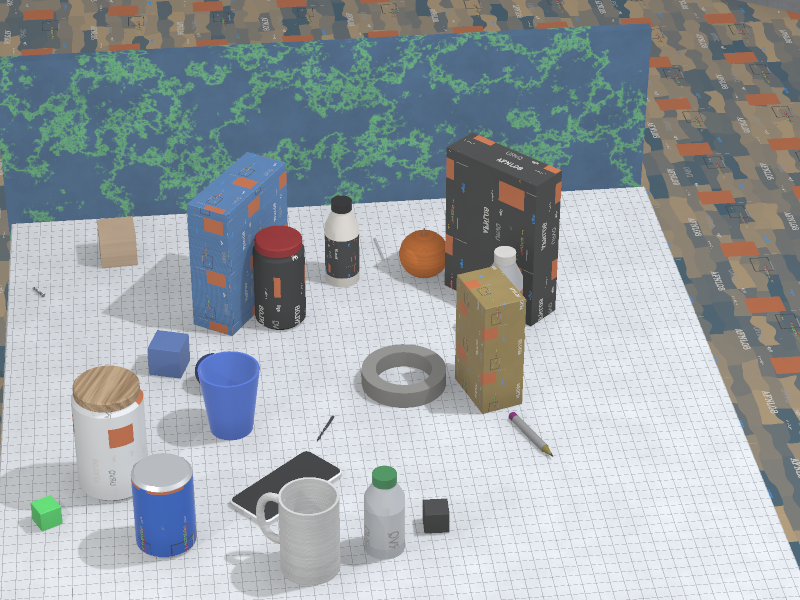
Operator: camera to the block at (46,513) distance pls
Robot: approximately 277cm
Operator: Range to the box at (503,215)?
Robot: approximately 309cm
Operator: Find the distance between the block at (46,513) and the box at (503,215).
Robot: approximately 76cm
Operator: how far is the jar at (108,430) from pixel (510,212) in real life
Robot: approximately 66cm
